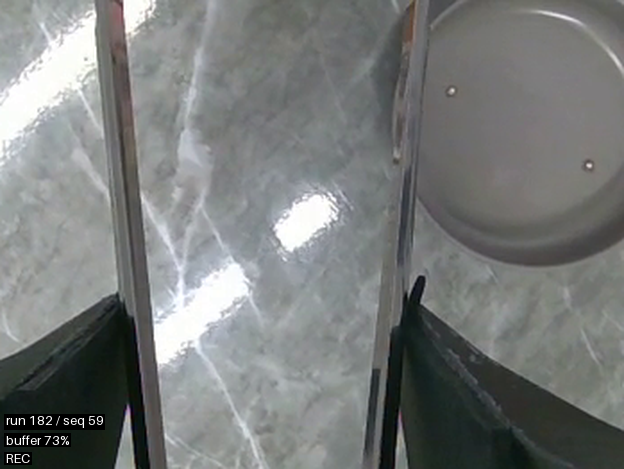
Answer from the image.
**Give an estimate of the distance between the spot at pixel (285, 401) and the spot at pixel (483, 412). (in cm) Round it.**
Approx. 25 cm.

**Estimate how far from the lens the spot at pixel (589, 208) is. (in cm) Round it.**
Approx. 29 cm.

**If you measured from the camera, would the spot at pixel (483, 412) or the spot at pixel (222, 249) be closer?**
The spot at pixel (483, 412).

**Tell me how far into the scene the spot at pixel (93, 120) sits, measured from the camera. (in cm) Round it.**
Approx. 28 cm.

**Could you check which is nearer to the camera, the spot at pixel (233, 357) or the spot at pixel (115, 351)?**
The spot at pixel (115, 351).

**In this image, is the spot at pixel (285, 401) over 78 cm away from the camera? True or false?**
False.

